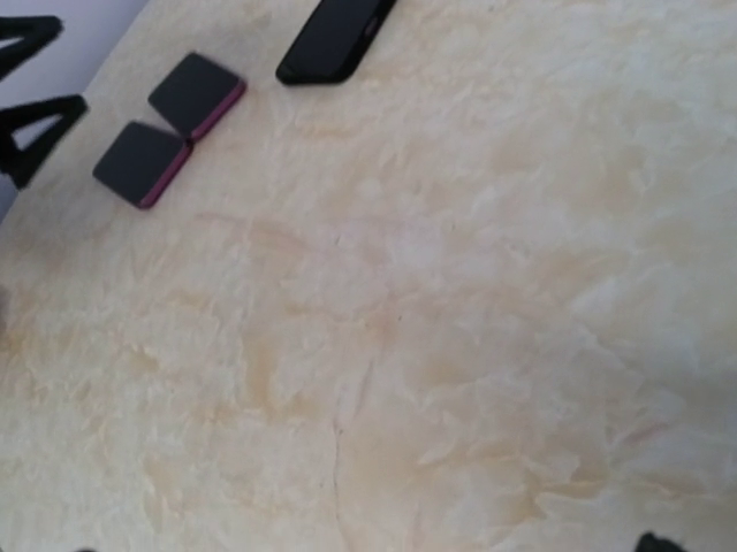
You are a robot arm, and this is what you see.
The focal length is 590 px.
Relative to the camera, point <630, 191> sits at a depth of 26 cm.
In camera coordinates, point <156, 132> has a depth of 51 cm.
Point <304, 275> has a depth from the camera of 34 cm.
The distance between the lens and point <301, 154> is 40 cm.
The distance of point <587, 130> from point <304, 275> is about 18 cm.
Measured from the camera, point <342, 292> is 32 cm away.
